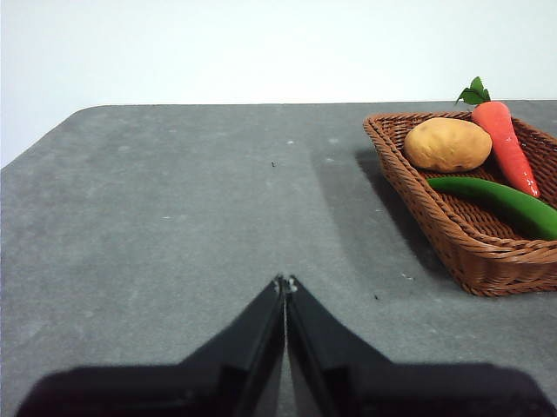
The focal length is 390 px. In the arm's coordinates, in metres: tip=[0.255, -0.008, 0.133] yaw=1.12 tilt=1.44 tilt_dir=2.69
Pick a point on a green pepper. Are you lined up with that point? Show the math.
Green pepper: at (505, 202)
Going straight down, the gripper lands: below the picture
Error right in the picture ~ 0.201 m
Error up in the picture ~ 0.217 m
Picture right, in the arm's axes = (cos(yaw), sin(yaw)) = (cos(1.12), sin(1.12)) = (0.436, 0.900)
Picture up, in the arm's axes = (-sin(yaw), cos(yaw)) = (-0.900, 0.436)
Move = error right * picture right + error up * picture up = 0.201 * (0.436, 0.900) + 0.217 * (-0.900, 0.436) = (-0.108, 0.276) m
Goal = tip + move = (0.255, -0.008) + (-0.108, 0.276) = (0.147, 0.268) m
Length of the move = sqrt((-0.108)**2 + 0.276**2) = 0.296 m
Lined up (within 0.02 m)? 0.296 >= 0.02, so no
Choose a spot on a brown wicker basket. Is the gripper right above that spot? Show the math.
Brown wicker basket: at (452, 235)
Going straight down, the gripper lands: below the picture
Error right in the picture ~ 0.118 m
Error up in the picture ~ 0.130 m
Picture right, in the arm's axes = (cos(yaw), sin(yaw)) = (cos(1.12), sin(1.12)) = (0.436, 0.900)
Picture up, in the arm's axes = (-sin(yaw), cos(yaw)) = (-0.900, 0.436)
Move = error right * picture right + error up * picture up = 0.118 * (0.436, 0.900) + 0.130 * (-0.900, 0.436) = (-0.066, 0.163) m
Goal = tip + move = (0.255, -0.008) + (-0.066, 0.163) = (0.189, 0.155) m
Length of the move = sqrt((-0.066)**2 + 0.163**2) = 0.176 m
Lined up (within 0.02 m)? 0.176 >= 0.02, so no
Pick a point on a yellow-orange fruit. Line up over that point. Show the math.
Yellow-orange fruit: at (448, 144)
Going straight down, the gripper lands: below the picture
Error right in the picture ~ 0.178 m
Error up in the picture ~ 0.309 m
Picture right, in the arm's axes = (cos(yaw), sin(yaw)) = (cos(1.12), sin(1.12)) = (0.436, 0.900)
Picture up, in the arm's axes = (-sin(yaw), cos(yaw)) = (-0.900, 0.436)
Move = error right * picture right + error up * picture up = 0.178 * (0.436, 0.900) + 0.309 * (-0.900, 0.436) = (-0.200, 0.295) m
Goal = tip + move = (0.255, -0.008) + (-0.200, 0.295) = (0.055, 0.287) m
Length of the move = sqrt((-0.200)**2 + 0.295**2) = 0.356 m
Lined up already (within 0.02 m)? 0.356 >= 0.02, so no
